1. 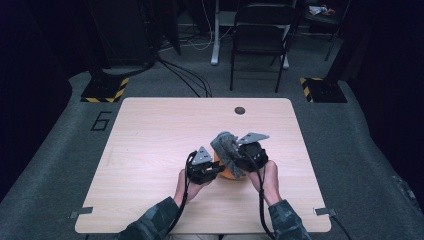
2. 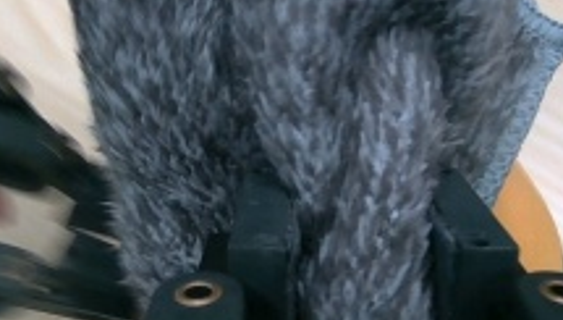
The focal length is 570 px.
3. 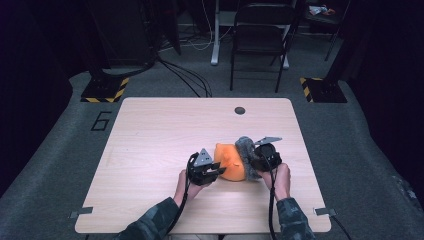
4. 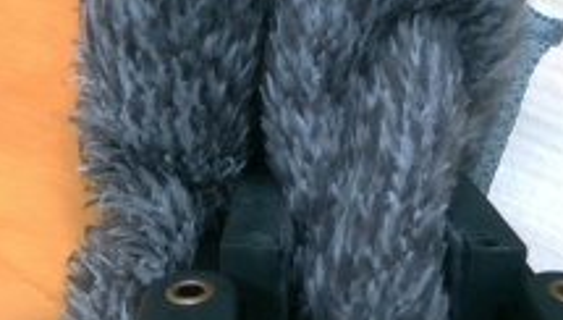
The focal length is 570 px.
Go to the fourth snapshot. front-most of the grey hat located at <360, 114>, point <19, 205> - The grey hat located at <360, 114>
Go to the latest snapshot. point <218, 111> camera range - 86mm
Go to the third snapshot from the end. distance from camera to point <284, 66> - 86mm
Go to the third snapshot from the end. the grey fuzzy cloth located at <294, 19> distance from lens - 85mm
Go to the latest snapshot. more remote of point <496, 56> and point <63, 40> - Point <63, 40>
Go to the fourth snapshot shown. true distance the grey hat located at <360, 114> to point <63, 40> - 98mm
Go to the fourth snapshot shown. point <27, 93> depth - 143mm
